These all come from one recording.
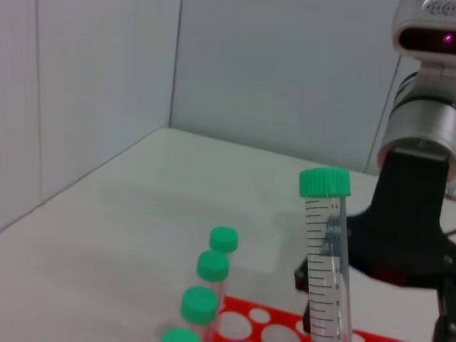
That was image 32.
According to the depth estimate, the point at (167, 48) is 764 mm from the camera.
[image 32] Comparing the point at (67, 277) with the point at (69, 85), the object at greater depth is the point at (69, 85).
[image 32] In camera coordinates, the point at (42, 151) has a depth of 501 mm.
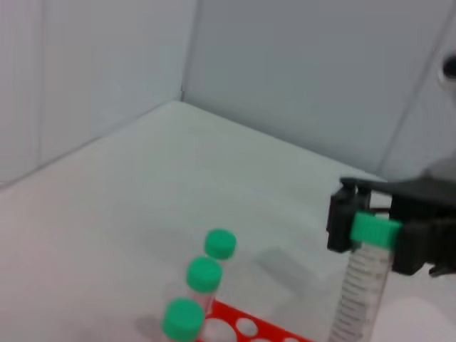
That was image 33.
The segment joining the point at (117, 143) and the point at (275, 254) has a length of 271 mm.
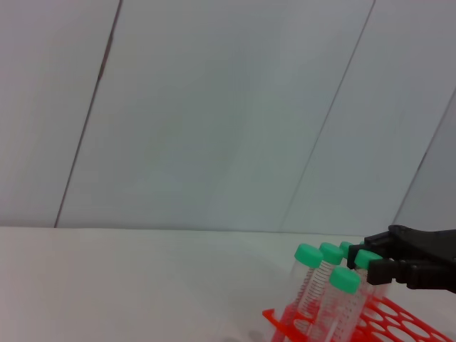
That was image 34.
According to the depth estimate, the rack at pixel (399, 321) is 442 mm from the camera.
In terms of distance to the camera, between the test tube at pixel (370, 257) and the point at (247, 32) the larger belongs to the point at (247, 32).
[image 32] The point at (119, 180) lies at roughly 611 mm from the camera.
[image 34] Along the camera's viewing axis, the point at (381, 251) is 358 mm out.
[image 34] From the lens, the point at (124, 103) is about 500 mm away.
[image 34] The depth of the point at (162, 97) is 526 mm.
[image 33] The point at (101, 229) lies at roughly 446 mm from the camera.
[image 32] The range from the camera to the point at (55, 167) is 534 mm.
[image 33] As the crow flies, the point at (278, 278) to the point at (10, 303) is 252 mm.
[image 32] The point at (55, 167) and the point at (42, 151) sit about 37 mm from each other.
